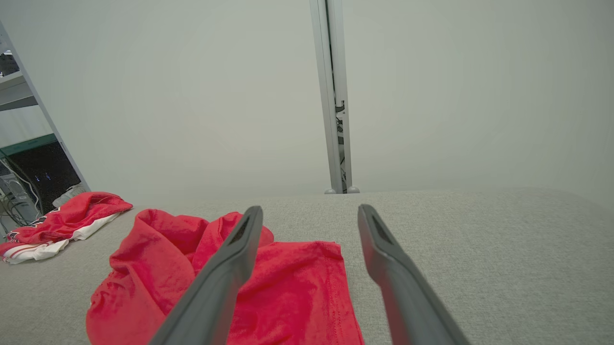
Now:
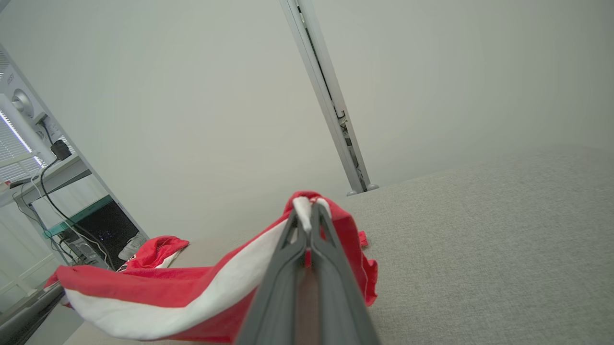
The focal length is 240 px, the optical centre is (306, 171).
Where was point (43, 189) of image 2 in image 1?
out of view
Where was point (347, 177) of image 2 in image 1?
[329, 173]
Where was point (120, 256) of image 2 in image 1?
[54, 203]
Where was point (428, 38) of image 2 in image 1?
[450, 47]
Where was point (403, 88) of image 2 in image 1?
[410, 94]
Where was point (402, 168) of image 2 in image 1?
[386, 177]
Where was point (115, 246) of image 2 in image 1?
[52, 191]
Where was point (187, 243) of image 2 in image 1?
[129, 207]
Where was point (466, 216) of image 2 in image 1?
[466, 247]
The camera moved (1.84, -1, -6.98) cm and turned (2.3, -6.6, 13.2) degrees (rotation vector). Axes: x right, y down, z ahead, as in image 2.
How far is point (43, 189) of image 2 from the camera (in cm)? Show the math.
In image 1: out of view, so can't triangulate
Depth ≈ 107.3 cm
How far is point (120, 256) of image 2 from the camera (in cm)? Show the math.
In image 1: (54, 203)
Lens distortion: too large to triangulate
Depth ≈ 147.4 cm
